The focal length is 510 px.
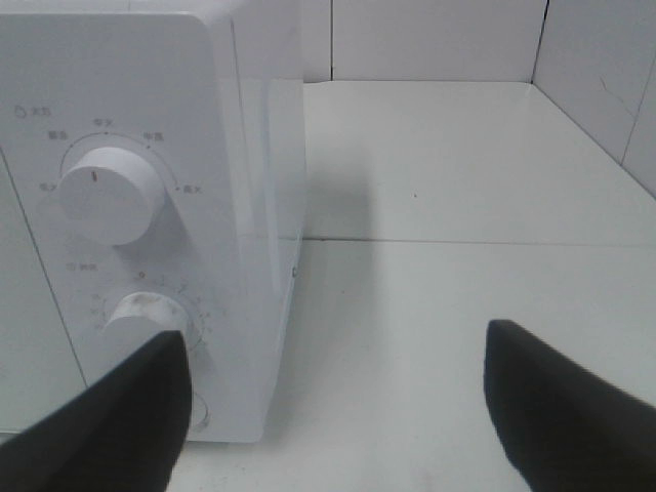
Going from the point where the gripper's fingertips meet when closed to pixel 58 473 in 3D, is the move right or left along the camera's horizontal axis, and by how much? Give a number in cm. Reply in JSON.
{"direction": "left", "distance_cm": 3.4}

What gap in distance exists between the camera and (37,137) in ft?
0.64

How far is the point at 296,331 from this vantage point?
1.185 ft

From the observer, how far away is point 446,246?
17.72 inches

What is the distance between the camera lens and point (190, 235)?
0.21 m

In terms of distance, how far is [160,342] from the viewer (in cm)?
10.8

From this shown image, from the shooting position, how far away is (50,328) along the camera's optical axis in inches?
9.50

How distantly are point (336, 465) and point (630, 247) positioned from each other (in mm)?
339

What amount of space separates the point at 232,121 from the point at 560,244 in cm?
35.5

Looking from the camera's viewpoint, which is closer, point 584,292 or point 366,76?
point 584,292

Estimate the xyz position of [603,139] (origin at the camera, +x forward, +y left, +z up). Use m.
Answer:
(0.646, -0.343, 0.108)

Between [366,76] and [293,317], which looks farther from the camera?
[366,76]

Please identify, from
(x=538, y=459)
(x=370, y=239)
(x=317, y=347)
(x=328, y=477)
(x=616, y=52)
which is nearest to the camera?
(x=538, y=459)

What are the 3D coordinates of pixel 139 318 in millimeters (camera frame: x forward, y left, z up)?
(217, 79, -38)

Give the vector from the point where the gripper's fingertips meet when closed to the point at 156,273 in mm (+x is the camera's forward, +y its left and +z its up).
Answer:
(100, 74, 11)

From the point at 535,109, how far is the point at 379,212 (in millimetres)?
420

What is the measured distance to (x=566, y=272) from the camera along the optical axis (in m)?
0.42

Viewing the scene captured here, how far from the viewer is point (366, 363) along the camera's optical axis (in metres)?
0.34

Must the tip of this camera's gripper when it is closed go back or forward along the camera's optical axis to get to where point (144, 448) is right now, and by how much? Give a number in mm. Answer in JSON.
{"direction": "back", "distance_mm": 23}

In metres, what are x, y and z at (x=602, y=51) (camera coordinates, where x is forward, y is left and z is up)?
(0.662, -0.350, 0.224)

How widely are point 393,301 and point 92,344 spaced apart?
0.22m

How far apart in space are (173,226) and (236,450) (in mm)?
142

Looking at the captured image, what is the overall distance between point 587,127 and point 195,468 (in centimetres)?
64.1

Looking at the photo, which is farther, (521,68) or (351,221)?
(521,68)

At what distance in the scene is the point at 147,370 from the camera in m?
0.10

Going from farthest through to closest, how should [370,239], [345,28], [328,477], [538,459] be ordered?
1. [345,28]
2. [370,239]
3. [328,477]
4. [538,459]

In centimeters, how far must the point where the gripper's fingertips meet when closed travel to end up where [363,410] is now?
20.4
